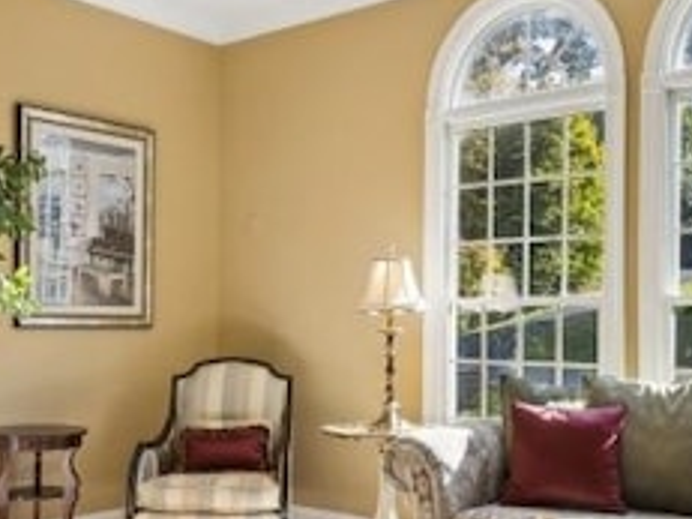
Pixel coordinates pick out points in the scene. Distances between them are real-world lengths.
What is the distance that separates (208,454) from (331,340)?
968 mm

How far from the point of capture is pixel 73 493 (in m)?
4.43

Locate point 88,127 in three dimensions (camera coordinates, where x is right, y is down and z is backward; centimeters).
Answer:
(-130, -66, -513)

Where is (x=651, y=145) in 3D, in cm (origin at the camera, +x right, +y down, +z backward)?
(130, -47, -410)

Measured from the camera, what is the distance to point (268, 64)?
563 cm

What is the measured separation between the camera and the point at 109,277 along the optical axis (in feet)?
17.1

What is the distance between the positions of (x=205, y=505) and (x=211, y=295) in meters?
1.75

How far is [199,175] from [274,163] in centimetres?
49

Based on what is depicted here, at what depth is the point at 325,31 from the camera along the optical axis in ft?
17.7

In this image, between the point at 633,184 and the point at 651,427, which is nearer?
the point at 651,427

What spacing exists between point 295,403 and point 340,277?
2.48 ft

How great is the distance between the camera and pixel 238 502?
14.0ft

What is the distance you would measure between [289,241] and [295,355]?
63 cm

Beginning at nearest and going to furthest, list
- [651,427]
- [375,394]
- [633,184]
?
[651,427], [633,184], [375,394]

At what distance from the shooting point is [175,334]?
218 inches

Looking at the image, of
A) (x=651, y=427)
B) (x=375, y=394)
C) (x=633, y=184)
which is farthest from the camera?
(x=375, y=394)

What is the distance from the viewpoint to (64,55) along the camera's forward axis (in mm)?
5084

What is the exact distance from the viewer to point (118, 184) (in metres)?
5.28

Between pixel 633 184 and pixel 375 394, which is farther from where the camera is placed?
pixel 375 394

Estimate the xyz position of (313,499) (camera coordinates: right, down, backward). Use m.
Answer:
(-0.18, 1.33, -5.29)

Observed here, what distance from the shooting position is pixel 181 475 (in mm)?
4486

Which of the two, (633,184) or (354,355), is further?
(354,355)

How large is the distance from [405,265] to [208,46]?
2127 millimetres
